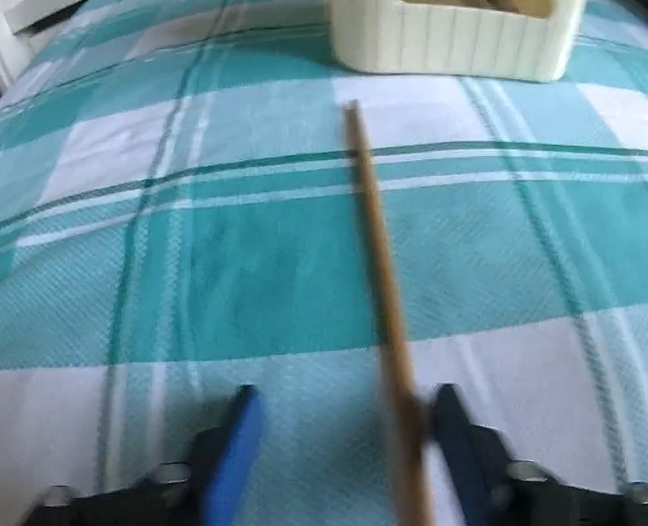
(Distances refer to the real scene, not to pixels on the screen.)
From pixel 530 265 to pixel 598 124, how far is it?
13.7 cm

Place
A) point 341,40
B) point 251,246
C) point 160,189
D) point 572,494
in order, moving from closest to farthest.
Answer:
point 572,494, point 251,246, point 160,189, point 341,40

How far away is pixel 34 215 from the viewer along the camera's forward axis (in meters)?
0.186

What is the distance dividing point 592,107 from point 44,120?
0.396 meters

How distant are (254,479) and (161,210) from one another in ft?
0.405

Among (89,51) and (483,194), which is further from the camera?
(89,51)

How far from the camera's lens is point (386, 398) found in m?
0.121

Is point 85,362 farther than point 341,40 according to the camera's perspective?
No

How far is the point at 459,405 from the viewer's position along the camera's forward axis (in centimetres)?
9.6

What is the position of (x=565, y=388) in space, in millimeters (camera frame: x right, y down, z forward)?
(82, 42, 116)

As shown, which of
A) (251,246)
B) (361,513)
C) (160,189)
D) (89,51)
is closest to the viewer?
(361,513)

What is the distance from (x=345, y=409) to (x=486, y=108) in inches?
7.12

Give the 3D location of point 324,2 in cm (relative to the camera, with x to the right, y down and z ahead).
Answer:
(-0.2, -23.6, 31.2)

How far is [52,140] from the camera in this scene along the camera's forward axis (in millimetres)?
228

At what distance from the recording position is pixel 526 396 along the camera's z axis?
11.6cm

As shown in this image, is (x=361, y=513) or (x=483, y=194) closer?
(x=361, y=513)

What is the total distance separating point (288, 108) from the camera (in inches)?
8.33

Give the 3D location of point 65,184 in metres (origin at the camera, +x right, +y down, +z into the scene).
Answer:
(-0.149, -0.048, 0.196)

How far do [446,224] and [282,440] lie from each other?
0.104 meters

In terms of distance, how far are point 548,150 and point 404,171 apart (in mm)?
84

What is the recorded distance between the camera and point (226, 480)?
78 millimetres

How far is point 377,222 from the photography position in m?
0.160

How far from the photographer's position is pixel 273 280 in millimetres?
150
